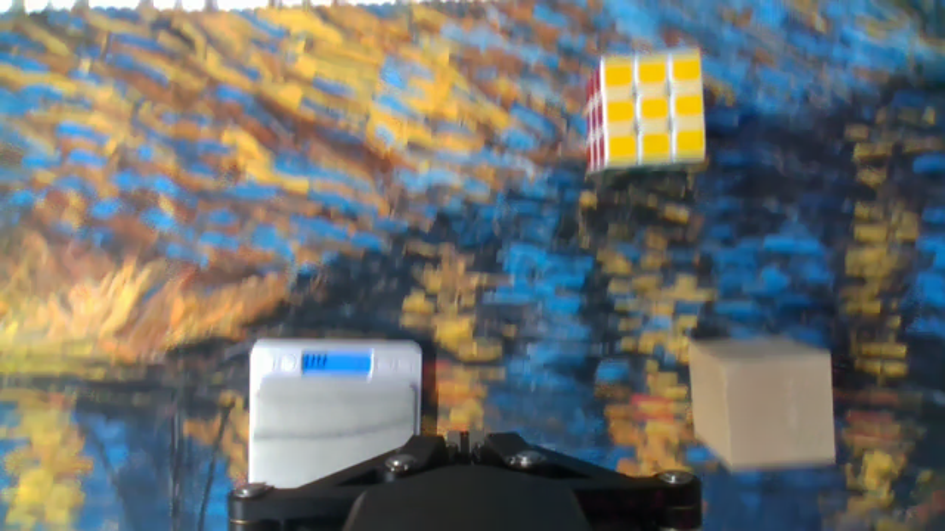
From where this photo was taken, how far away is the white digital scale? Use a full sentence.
From the lens, the white digital scale is about 0.411 metres away.

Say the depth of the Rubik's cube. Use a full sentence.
The Rubik's cube has a depth from the camera of 0.365 metres.

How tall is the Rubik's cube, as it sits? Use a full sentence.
The Rubik's cube rises 0.055 metres from the table.

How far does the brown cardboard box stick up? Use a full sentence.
The brown cardboard box rises 0.062 metres from the table.

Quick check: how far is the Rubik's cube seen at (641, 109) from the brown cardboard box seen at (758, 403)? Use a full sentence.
The straight-line distance between the Rubik's cube seen at (641, 109) and the brown cardboard box seen at (758, 403) is 0.172 metres.

